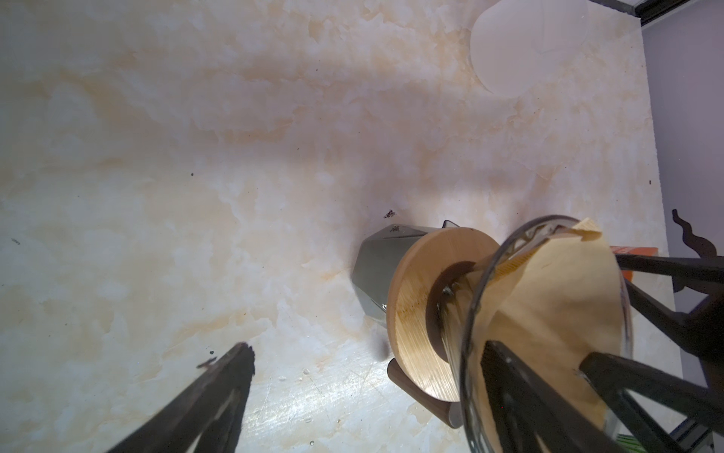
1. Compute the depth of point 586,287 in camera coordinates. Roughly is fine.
123mm
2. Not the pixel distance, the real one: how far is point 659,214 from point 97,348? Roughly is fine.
793mm
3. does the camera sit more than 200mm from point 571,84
yes
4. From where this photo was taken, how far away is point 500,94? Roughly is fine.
325mm
